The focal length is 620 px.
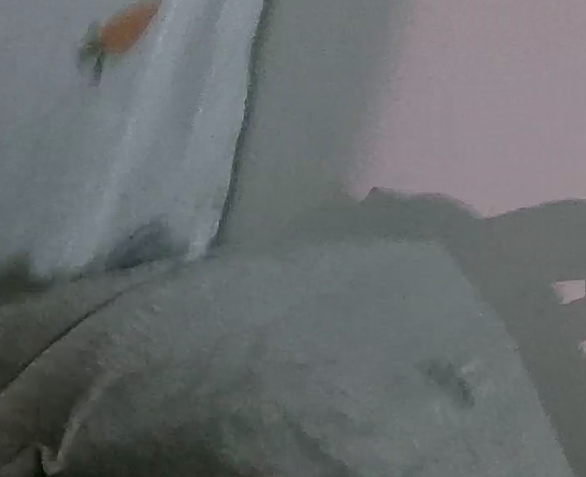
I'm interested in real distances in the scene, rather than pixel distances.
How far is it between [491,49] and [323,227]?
0.139 m

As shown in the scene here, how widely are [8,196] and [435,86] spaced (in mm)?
238

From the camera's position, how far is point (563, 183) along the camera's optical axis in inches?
10.99

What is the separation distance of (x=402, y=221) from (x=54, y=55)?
20.4 centimetres

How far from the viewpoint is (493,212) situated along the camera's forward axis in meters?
0.298

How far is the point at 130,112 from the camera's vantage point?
35.5 cm

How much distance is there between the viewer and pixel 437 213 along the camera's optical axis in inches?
12.42

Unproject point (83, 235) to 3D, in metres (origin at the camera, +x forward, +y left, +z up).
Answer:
(0.368, 0.129, 0.004)

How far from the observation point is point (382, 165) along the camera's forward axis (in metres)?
0.333

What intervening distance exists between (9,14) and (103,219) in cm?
14.9

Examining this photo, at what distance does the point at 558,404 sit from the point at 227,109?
0.265 metres

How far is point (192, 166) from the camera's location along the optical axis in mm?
406

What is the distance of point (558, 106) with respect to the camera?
281 millimetres

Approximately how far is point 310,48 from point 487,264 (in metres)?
0.162

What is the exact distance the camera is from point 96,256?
0.383 meters

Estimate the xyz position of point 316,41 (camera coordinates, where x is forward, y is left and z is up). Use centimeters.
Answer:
(35.4, -1.6, 11.7)

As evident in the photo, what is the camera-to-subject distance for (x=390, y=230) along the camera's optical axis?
0.330m

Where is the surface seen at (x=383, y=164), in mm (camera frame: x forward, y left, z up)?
(333, -49, 41)
